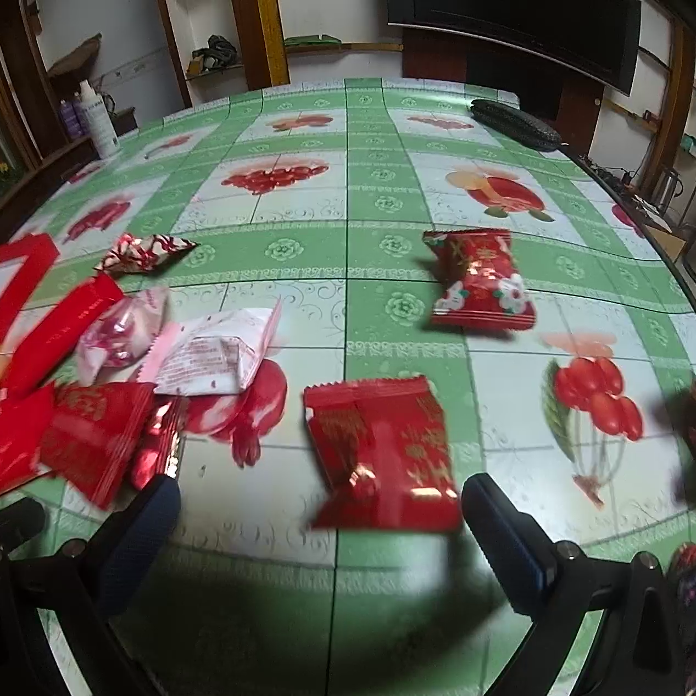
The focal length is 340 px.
Of the red snack packet at (378, 435) and the white bottle, the lower depth value goes to the red snack packet.
